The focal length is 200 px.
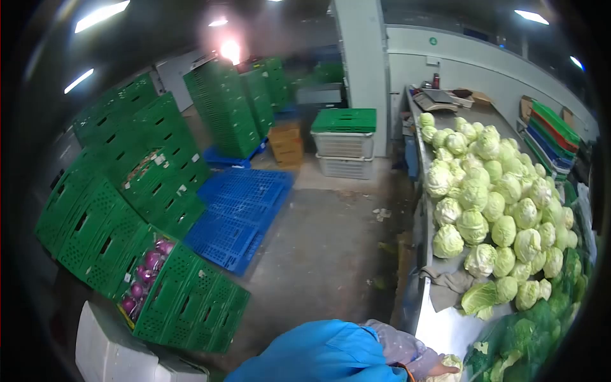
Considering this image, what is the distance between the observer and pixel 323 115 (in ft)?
6.154

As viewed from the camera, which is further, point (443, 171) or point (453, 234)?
point (443, 171)

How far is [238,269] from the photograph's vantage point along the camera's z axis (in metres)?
1.479

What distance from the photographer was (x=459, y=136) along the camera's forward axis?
734 mm

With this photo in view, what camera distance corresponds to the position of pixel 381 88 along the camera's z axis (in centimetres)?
165.4

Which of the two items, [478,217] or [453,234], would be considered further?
[453,234]

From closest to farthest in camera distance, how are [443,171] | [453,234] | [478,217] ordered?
[478,217], [453,234], [443,171]

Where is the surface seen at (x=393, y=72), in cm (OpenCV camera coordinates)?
(103.0, -136.8, 189.3)

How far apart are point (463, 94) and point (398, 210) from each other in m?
1.448

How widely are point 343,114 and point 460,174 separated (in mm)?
1436

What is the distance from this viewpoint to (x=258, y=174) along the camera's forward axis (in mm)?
2339

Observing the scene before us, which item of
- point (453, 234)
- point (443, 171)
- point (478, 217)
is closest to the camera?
point (478, 217)

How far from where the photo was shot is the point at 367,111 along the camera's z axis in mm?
1822

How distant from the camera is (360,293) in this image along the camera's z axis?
1.228m

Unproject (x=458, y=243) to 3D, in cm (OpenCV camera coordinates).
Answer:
(51.1, 19.2, 49.4)

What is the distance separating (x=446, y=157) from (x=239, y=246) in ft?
5.626

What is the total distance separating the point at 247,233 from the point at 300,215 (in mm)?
530

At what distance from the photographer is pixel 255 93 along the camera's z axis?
248.5 cm

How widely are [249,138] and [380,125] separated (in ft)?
5.648

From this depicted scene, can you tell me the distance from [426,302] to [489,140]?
684mm

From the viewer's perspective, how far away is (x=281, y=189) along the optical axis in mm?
2091

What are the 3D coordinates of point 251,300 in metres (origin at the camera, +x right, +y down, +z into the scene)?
(-0.446, 0.903, 1.327)
